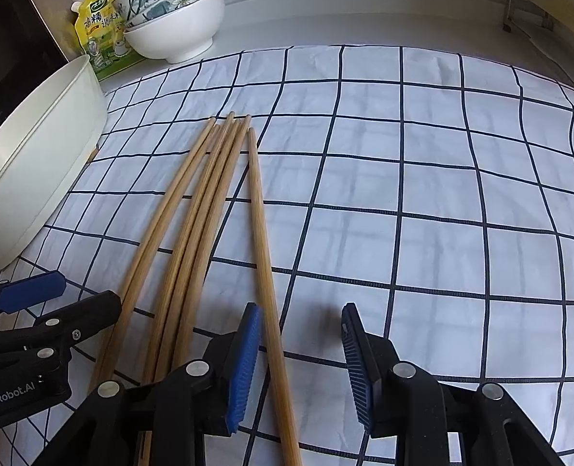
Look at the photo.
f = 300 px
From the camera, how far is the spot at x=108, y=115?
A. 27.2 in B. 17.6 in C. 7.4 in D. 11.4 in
D. 11.4 in
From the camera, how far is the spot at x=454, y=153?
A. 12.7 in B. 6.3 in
B. 6.3 in
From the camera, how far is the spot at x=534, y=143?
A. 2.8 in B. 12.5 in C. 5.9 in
C. 5.9 in
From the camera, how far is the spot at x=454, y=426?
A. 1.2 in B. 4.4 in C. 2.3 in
C. 2.3 in
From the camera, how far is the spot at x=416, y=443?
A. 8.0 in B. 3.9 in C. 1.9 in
C. 1.9 in
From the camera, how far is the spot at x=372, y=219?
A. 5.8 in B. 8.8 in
A. 5.8 in
